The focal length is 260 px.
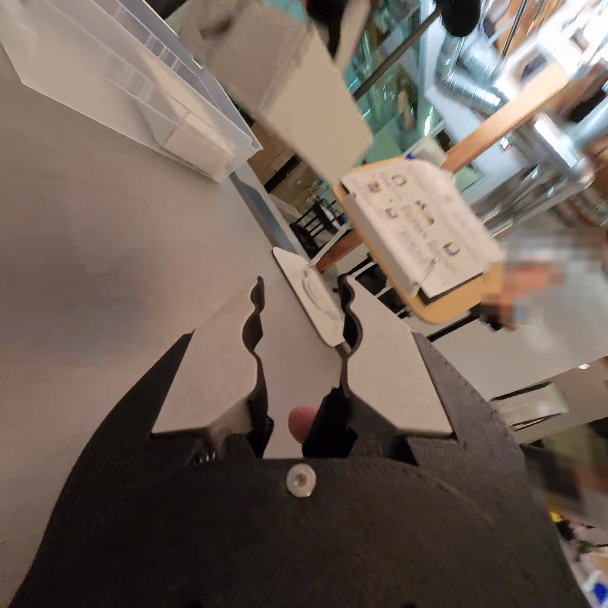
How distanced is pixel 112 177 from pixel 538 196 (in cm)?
410.1

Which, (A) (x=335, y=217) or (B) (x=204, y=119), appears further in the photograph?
(A) (x=335, y=217)

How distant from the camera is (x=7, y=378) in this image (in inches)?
4.96

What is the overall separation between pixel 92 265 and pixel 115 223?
6.0 cm

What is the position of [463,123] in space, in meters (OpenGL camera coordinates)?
(2.096, 2.379, -3.353)

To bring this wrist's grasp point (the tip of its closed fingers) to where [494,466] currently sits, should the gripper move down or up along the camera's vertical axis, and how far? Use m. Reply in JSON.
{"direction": "down", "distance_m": 0.050}

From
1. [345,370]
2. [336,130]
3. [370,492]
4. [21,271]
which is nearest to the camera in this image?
[370,492]

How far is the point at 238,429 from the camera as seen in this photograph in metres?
0.068

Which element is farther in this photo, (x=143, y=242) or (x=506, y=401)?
(x=506, y=401)

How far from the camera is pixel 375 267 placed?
2.283m

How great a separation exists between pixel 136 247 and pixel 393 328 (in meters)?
0.244

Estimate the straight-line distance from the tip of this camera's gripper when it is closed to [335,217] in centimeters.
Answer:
214.0

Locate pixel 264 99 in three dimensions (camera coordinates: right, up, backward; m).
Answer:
(-0.025, 0.127, -0.158)

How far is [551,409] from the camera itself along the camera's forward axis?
150.5 cm

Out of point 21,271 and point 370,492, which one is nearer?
point 370,492

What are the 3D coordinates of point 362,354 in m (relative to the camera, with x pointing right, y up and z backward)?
(0.019, -0.017, -0.083)

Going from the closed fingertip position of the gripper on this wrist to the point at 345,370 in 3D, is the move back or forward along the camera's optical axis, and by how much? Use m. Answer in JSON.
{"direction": "back", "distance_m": 0.072}

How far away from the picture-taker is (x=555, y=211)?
344.1 cm

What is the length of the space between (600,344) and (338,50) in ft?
16.943

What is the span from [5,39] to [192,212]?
0.666ft

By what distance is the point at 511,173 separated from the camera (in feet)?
10.587

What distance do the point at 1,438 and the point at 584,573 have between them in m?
3.027

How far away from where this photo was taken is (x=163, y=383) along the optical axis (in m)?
0.073

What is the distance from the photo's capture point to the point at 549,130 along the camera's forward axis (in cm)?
221.6

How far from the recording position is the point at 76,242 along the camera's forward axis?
0.637 ft

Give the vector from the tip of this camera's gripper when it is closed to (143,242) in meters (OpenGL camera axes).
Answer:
(-0.156, 0.045, -0.095)

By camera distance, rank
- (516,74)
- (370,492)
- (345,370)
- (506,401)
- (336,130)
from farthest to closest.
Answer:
(516,74) → (506,401) → (336,130) → (345,370) → (370,492)
